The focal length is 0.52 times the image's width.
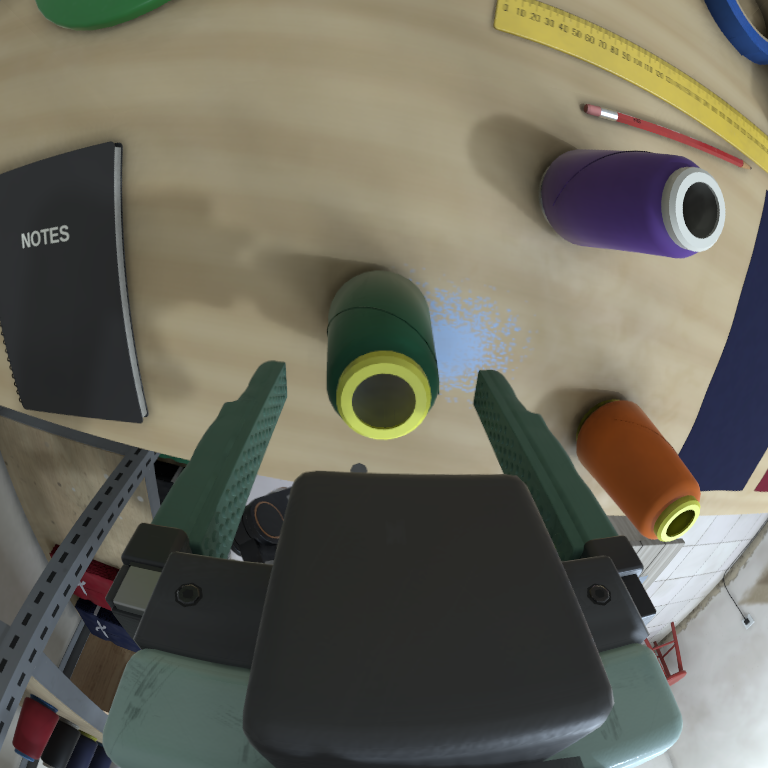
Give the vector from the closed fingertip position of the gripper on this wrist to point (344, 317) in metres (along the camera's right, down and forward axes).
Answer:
(-0.017, -0.030, 0.011)

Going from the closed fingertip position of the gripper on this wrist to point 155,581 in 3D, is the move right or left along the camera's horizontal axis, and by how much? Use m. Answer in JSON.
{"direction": "left", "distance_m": 0.042}

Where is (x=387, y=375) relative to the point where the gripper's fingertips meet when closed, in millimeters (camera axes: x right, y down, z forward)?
(3, -4, 50)

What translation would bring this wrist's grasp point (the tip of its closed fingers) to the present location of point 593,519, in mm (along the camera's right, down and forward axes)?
(52, 34, -84)

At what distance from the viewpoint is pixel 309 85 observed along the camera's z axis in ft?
0.618

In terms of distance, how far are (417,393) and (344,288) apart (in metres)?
0.101

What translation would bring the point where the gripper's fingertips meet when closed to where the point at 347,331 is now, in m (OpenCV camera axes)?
(-0.014, -0.021, -0.006)

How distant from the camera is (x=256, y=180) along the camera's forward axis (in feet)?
0.701

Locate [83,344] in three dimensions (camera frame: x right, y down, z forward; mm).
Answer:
(-228, -30, 242)

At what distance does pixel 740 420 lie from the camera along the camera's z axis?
1.006 feet

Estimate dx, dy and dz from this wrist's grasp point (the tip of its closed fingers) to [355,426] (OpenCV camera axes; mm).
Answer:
(-10, 17, -16)

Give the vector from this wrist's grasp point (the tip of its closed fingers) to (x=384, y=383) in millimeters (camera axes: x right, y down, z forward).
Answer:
(1, 0, 40)

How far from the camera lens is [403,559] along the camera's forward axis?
0.122 feet

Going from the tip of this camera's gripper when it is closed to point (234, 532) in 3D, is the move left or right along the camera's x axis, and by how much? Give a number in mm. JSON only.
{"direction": "left", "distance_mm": 39}

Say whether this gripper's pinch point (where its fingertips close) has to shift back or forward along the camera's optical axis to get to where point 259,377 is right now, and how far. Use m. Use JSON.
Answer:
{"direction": "back", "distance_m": 0.022}

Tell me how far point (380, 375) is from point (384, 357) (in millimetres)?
78

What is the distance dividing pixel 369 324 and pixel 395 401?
4.3cm

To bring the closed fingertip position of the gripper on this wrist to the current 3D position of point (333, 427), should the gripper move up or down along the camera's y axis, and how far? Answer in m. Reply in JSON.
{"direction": "down", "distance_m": 0.032}

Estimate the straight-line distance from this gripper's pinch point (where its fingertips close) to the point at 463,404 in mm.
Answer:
132

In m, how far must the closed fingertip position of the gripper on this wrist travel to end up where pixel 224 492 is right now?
0.091
